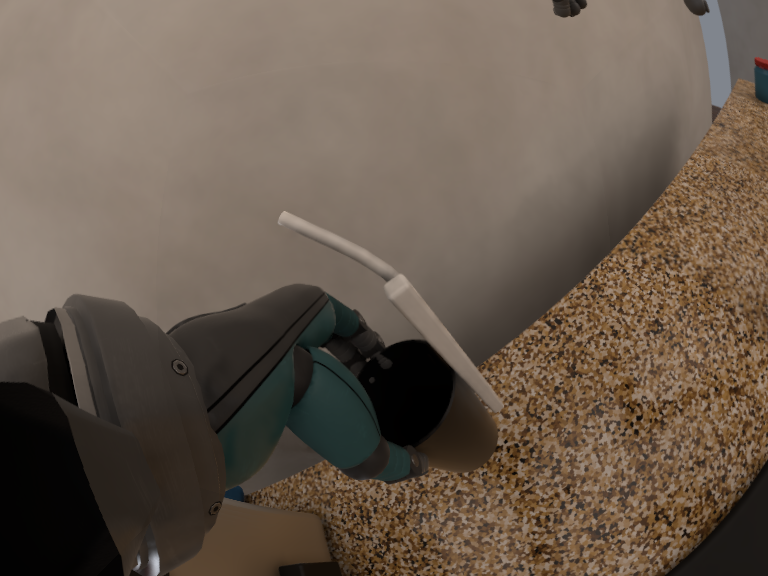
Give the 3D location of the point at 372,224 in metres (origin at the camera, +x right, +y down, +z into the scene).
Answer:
(-0.019, -0.105, 0.472)

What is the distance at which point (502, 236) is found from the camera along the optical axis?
1.865ft

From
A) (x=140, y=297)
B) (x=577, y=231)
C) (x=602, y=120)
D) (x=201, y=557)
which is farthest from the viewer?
(x=577, y=231)

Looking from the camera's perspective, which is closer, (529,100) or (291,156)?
(291,156)

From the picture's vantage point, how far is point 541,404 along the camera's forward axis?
26.6cm

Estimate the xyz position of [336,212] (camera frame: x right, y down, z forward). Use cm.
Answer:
(-7.5, -11.9, 44.3)

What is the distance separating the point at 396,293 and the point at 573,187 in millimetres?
673

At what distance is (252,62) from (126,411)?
1.423ft

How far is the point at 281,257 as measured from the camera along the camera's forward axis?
455 millimetres

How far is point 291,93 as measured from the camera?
0.323 m

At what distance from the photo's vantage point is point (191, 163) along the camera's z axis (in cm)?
32.8

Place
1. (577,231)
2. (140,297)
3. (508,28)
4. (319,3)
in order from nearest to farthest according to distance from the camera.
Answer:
(319,3) < (508,28) < (140,297) < (577,231)

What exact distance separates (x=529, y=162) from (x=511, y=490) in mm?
549

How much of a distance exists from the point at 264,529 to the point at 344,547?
0.113 meters

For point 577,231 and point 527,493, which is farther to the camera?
point 577,231

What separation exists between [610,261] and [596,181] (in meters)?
0.422

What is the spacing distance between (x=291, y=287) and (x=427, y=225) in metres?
0.414

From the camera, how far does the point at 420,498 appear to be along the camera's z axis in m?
0.270

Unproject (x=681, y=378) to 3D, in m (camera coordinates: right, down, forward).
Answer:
(0.309, 0.094, 0.176)

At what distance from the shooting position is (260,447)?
2.32 inches

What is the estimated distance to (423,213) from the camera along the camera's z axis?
48.8 cm

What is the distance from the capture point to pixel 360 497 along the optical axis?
1.003ft

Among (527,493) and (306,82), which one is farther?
(306,82)
